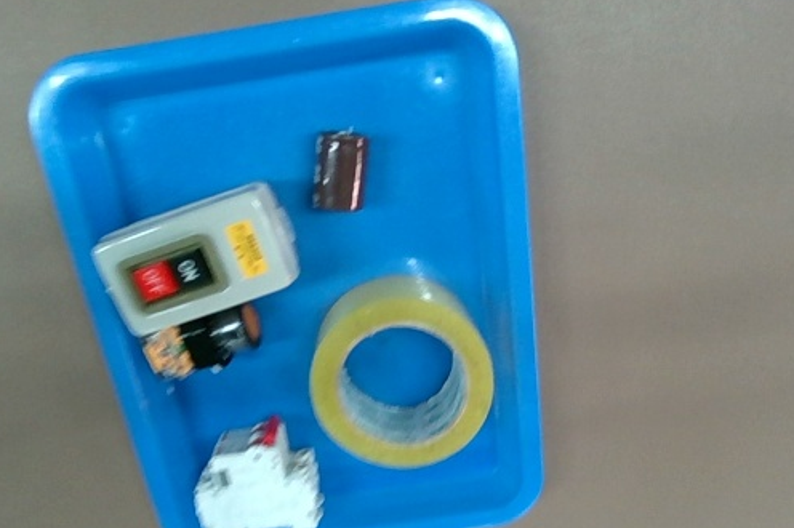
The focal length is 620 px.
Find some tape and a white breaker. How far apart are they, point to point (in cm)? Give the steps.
Tape: at (401, 370), depth: about 41.8 cm
White breaker: at (261, 490), depth: about 40.8 cm
Offset across the image: about 12.1 cm
Depth offset = 41.8 - 40.8 = 1.0 cm
Total distance = sqrt(offset across the image^2 + depth offset^2) = sqrt(12.1^2 + 1.0^2) = 12.1 cm
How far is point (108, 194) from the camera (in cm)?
36.1
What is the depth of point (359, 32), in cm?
31.9
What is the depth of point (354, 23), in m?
0.317
